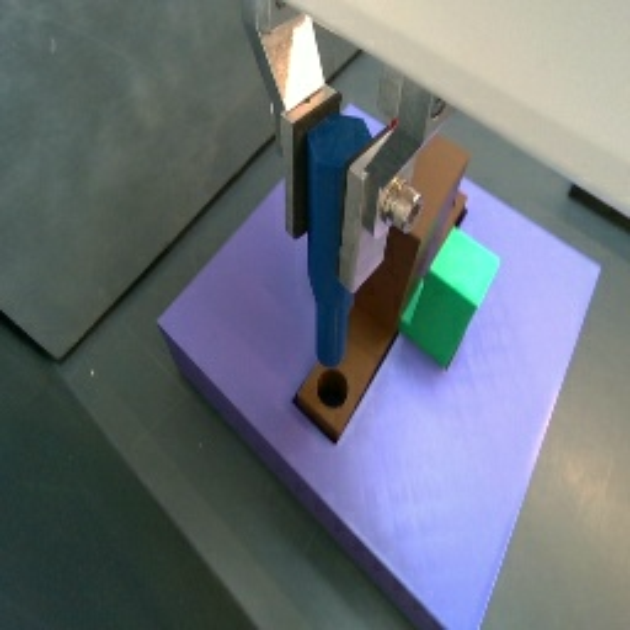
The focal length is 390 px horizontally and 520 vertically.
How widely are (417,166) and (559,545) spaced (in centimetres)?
21.3

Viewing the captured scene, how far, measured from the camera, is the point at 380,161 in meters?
0.113

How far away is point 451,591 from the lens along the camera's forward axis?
19.6cm

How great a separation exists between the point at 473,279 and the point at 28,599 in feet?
0.722

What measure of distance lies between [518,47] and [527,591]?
268 mm

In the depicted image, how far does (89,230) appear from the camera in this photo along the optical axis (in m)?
0.306

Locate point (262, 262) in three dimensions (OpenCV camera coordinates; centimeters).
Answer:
(-3.3, -3.0, 28.0)

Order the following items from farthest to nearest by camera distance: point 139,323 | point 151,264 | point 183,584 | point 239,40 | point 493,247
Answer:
point 239,40 > point 151,264 > point 139,323 > point 493,247 > point 183,584

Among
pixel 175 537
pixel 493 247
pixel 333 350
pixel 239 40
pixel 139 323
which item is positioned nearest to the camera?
pixel 333 350

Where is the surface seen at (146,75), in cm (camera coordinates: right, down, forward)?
(-13.8, -15.6, 32.6)

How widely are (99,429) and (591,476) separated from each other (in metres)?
0.358

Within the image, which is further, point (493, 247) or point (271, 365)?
point (493, 247)

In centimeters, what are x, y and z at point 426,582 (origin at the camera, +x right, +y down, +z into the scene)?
(6.2, 10.2, 19.8)

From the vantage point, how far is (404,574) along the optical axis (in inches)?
7.83

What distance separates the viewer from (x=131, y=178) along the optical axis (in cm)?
32.3

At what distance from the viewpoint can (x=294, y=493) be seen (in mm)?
255

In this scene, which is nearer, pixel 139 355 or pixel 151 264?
pixel 139 355

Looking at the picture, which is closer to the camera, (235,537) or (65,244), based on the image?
(235,537)

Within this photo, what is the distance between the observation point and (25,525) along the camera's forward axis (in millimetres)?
155

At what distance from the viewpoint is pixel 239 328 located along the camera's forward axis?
25.7 cm

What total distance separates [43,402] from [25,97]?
0.168m

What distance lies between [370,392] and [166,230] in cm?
21.6

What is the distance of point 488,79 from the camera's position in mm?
65
